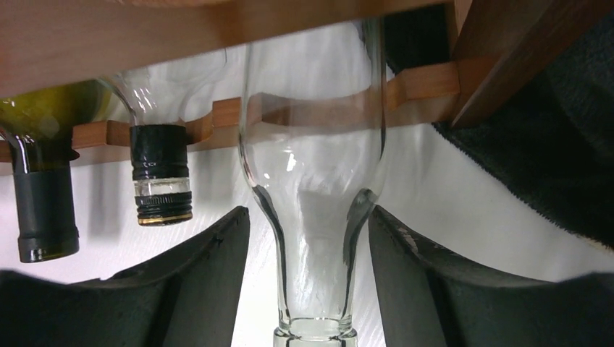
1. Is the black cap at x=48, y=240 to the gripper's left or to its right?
left
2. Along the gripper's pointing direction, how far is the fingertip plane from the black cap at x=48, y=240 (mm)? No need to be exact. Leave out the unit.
10
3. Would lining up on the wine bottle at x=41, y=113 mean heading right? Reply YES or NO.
NO
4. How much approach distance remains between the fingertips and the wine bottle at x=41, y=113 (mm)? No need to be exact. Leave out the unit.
70
